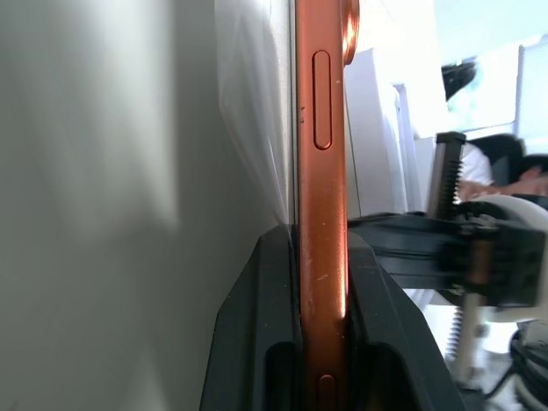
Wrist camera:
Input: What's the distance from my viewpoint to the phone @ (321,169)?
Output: 6.5 cm.
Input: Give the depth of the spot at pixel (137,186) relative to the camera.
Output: 8.5 cm.
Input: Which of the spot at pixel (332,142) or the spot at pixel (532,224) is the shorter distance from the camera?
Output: The spot at pixel (332,142).
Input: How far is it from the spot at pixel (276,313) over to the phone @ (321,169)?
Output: 2.8 cm.
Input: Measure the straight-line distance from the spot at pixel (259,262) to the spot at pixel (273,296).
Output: 1.2 cm.
